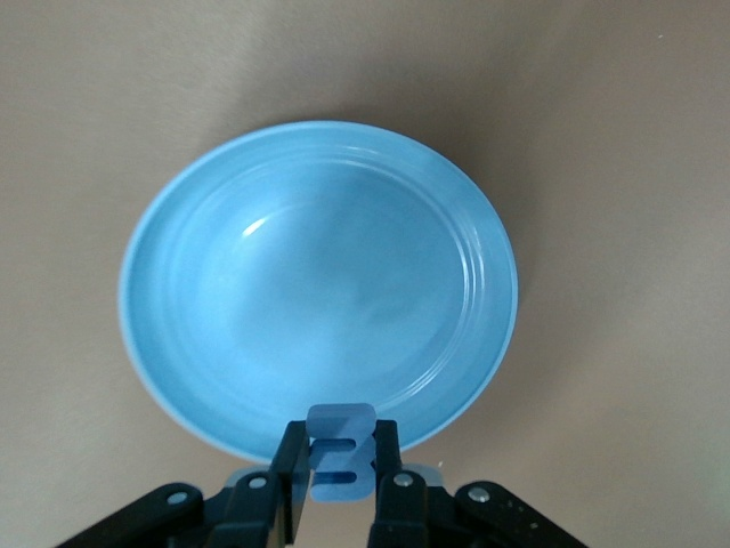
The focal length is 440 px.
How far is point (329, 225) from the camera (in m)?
0.223
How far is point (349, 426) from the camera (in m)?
0.146
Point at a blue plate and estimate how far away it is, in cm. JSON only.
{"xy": [323, 262], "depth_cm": 23.1}
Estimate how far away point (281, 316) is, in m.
0.240
